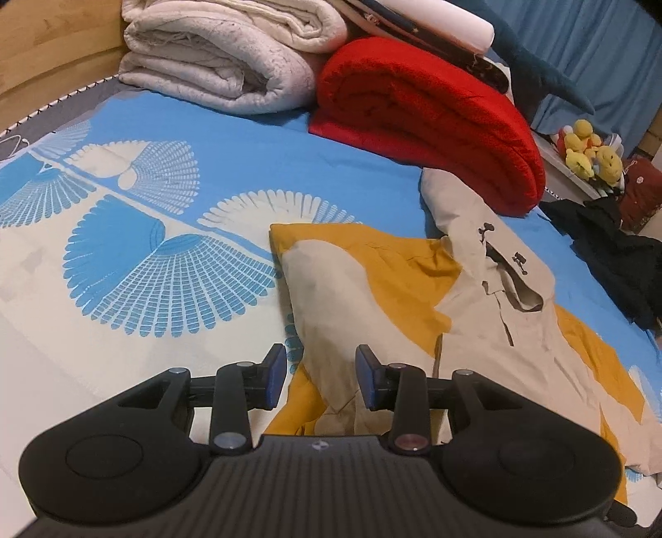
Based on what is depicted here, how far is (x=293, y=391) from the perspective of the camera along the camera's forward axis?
246 mm

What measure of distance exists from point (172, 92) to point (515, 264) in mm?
785

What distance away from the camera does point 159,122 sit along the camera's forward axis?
0.48 meters

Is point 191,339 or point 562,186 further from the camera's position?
point 562,186

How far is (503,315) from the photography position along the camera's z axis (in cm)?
37.8

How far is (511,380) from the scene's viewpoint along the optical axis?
0.970ft

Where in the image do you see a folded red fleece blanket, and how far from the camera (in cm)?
(430, 120), 51.6 cm

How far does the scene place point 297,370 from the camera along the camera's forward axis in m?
0.26

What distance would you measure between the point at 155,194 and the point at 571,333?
2.305ft

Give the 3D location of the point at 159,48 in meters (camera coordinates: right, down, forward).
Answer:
(-0.389, -0.533, 0.497)

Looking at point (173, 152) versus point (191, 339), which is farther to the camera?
point (173, 152)

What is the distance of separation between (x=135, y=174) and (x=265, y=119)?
31.6 cm

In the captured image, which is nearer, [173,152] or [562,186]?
[173,152]

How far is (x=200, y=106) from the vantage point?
55.4 cm

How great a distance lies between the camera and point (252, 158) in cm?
47.3

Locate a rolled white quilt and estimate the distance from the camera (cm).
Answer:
[219, 54], 49.5 cm

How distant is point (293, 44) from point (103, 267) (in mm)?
551

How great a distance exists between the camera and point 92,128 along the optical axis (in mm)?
417

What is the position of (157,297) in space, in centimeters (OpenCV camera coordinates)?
(-16.8, 2.4, 27.6)
